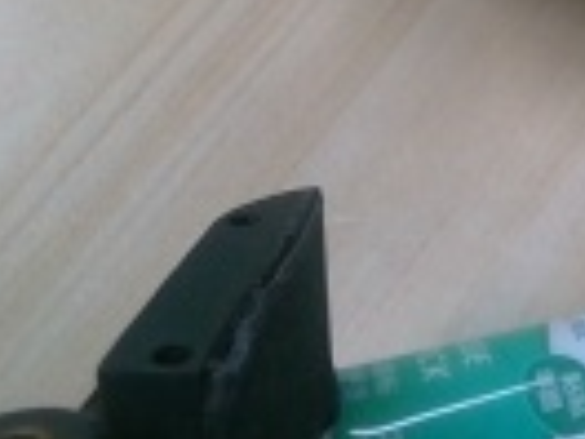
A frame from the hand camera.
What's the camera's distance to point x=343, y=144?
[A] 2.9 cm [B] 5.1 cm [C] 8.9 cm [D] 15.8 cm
[D]
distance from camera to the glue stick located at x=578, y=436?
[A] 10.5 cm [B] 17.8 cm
[A]
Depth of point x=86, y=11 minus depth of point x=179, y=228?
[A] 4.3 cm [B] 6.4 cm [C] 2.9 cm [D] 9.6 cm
[C]
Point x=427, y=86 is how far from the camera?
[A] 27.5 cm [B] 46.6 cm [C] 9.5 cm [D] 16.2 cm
[D]
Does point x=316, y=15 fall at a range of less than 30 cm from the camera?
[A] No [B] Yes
[B]
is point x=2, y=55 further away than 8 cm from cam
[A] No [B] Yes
[B]
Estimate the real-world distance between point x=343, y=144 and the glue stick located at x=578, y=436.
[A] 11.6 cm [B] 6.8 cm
[B]
